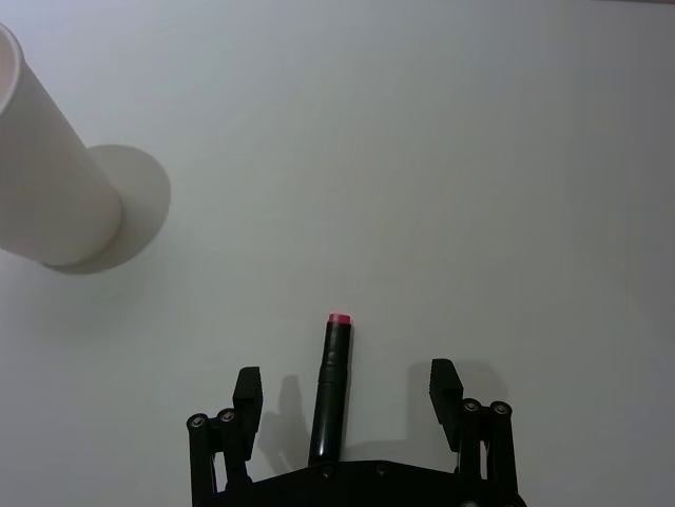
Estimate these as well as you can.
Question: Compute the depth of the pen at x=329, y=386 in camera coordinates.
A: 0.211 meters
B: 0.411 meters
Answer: A

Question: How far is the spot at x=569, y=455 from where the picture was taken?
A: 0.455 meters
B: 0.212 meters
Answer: B

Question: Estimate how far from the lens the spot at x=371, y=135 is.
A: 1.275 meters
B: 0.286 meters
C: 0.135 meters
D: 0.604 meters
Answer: B

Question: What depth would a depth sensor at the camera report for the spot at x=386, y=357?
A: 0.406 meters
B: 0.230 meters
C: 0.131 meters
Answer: B

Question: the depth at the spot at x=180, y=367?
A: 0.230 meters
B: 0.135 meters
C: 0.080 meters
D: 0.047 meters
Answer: A

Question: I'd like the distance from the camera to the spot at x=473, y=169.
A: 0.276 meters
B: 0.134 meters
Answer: A

